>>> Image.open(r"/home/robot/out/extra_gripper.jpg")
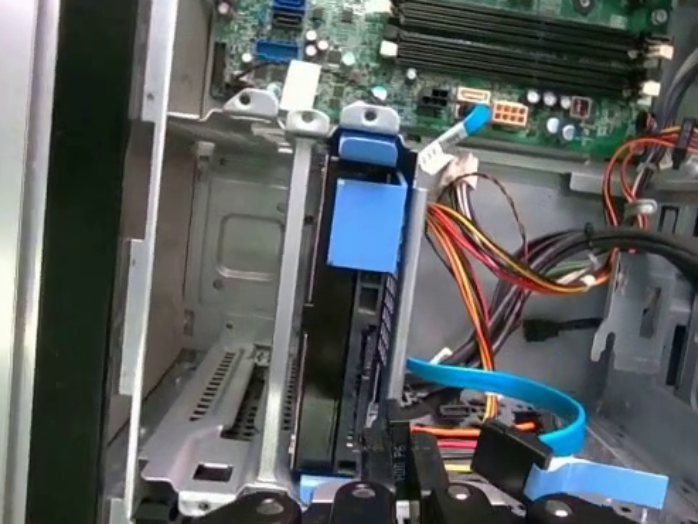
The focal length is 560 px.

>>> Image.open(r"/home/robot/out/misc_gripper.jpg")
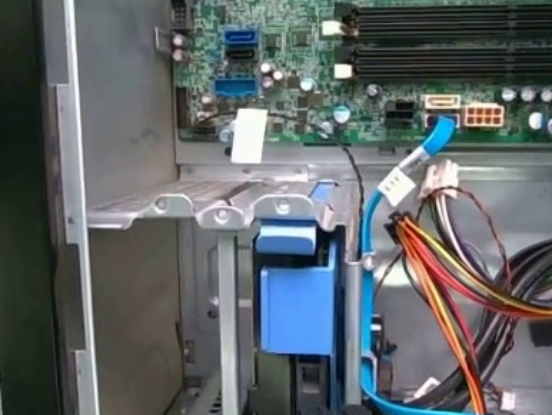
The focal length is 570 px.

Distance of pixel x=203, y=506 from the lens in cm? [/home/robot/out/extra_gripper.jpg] 17.6 cm
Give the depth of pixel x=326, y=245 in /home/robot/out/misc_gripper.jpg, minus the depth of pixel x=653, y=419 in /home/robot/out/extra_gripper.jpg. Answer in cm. -11.2 cm
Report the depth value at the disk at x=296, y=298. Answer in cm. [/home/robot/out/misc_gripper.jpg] 16.8 cm
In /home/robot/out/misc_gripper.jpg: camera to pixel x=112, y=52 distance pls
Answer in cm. 24.1 cm
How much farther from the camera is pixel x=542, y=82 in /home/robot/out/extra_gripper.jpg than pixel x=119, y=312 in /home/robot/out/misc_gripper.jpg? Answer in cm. 5.0 cm
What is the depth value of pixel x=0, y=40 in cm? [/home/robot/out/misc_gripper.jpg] 15.2 cm
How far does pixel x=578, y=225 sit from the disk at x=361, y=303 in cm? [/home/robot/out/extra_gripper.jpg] 20.7 cm
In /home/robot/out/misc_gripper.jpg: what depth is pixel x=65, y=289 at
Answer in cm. 16.6 cm
